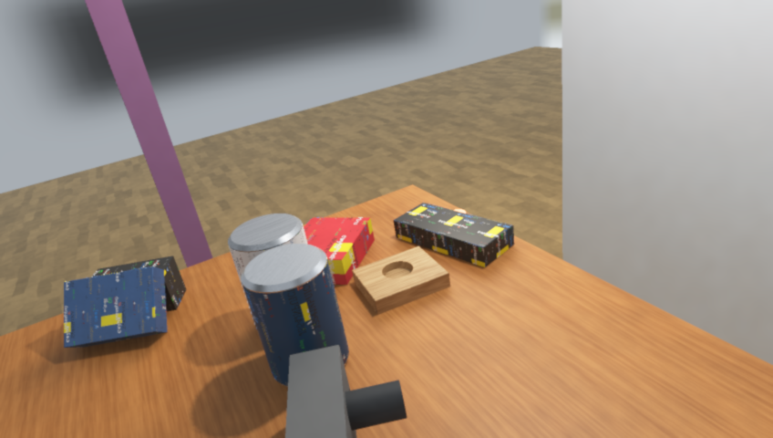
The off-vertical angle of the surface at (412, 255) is 90°.
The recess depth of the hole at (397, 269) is 1.0 cm.
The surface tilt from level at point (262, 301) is 90°.
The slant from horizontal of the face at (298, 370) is 0°.
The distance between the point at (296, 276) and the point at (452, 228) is 25.9 cm.
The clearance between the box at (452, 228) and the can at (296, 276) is 18.0 cm.
